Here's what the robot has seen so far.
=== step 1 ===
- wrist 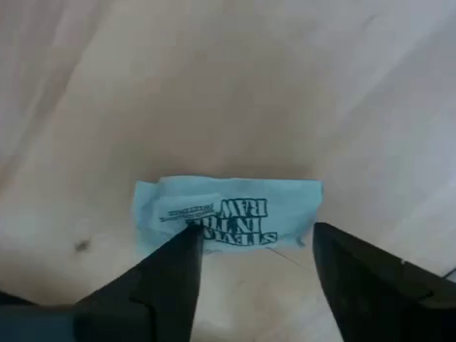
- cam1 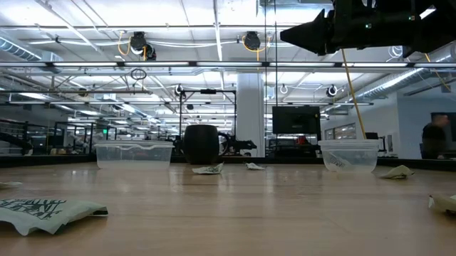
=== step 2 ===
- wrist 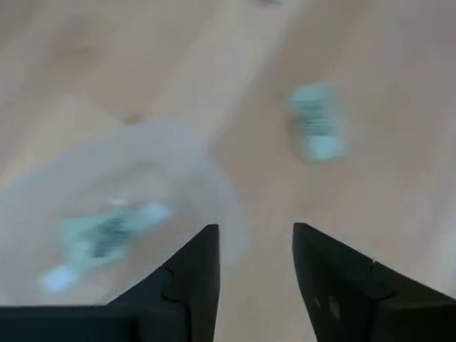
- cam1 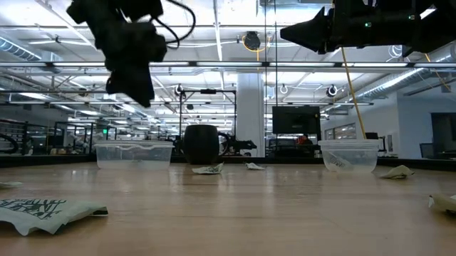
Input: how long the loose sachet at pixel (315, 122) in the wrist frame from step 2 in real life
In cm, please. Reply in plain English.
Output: The longest measurement of the loose sachet at pixel (315, 122) in the wrist frame from step 2 is around 6.2 centimetres.
